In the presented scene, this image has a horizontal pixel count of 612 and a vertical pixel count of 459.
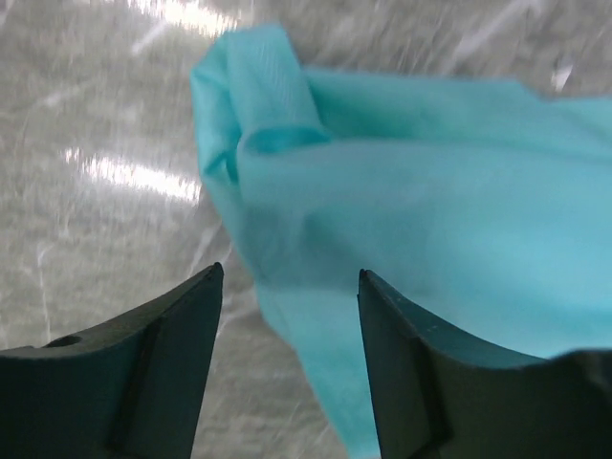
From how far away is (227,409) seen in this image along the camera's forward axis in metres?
0.239

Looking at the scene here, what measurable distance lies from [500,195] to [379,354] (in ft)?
0.320

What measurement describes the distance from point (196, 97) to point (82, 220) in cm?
8.6

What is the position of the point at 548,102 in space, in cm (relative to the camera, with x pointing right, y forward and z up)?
(11.3, 17.1, 6.0)

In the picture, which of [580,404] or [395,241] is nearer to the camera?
[580,404]

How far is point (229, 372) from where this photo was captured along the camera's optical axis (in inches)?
8.96

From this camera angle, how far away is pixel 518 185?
16.1 centimetres

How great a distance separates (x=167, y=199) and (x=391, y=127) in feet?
0.359

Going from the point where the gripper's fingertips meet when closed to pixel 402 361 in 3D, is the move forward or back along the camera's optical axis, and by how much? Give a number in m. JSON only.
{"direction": "back", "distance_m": 0.067}

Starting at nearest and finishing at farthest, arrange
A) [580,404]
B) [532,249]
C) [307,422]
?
[580,404], [532,249], [307,422]

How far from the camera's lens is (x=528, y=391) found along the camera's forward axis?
0.042 metres

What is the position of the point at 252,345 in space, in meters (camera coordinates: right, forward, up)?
(-0.031, 0.221, -0.067)

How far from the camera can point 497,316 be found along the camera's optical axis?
18.5 centimetres

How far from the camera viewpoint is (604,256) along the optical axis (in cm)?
17.7

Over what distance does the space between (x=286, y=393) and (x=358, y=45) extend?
0.667 ft

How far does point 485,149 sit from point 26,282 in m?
0.230

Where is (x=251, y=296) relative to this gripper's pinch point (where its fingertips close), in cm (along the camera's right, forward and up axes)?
(-2.3, 5.8, -1.8)

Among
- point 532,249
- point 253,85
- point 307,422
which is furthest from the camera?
point 307,422

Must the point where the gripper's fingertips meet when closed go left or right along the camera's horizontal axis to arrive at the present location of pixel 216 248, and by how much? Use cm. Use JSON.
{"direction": "left", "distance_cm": 4.0}

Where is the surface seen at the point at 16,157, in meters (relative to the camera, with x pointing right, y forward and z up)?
(-0.129, 0.165, 0.033)

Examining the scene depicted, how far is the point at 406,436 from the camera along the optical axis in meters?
0.079

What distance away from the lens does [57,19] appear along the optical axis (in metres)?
0.147

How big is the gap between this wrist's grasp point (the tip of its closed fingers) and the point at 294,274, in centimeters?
1.8

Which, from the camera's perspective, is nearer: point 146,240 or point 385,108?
point 385,108

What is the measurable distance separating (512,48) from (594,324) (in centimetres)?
14.8

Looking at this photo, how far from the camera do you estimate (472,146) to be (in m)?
0.158

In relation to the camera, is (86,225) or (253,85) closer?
(253,85)
